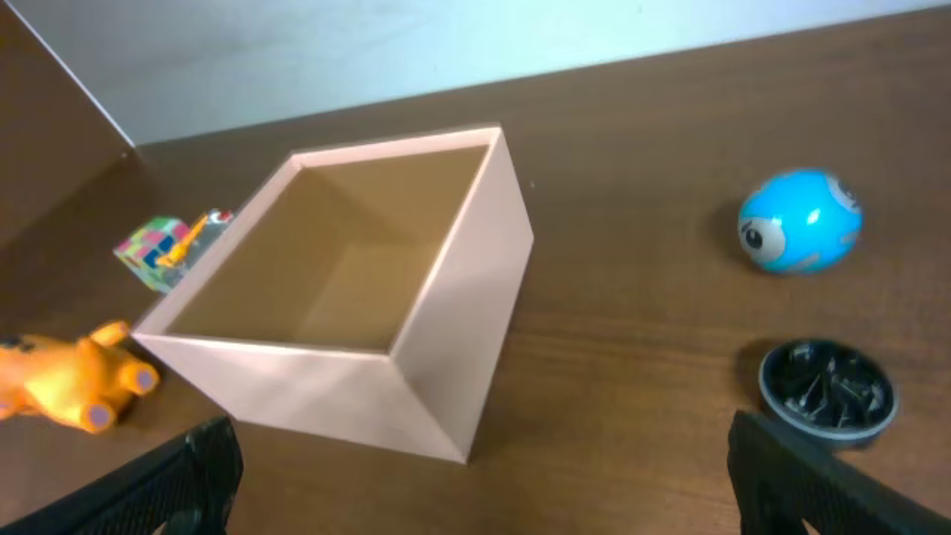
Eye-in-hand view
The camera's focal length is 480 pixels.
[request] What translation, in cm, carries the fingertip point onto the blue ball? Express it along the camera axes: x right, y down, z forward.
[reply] [18.0, -6.3, 16.6]
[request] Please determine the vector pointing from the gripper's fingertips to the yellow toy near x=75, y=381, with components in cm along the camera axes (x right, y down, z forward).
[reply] [-29.6, 5.1, 26.1]
